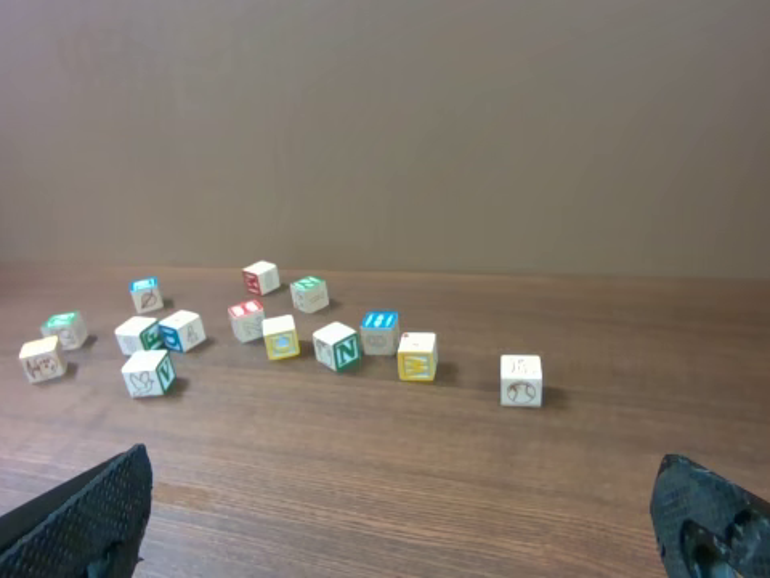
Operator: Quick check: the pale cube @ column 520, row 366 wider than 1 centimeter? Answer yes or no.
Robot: yes
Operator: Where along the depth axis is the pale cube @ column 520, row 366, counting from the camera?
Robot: 39.8 centimeters
